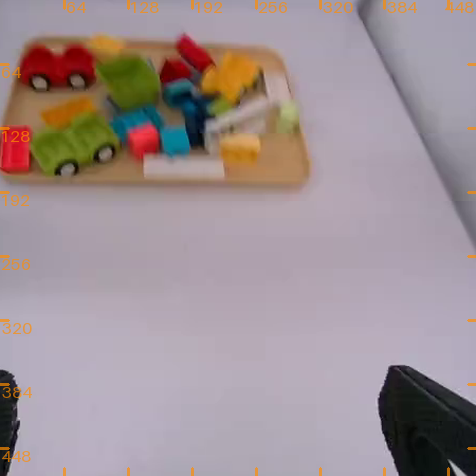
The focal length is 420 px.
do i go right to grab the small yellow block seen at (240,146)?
yes
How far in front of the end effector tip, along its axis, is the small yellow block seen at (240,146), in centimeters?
~42.1 centimetres
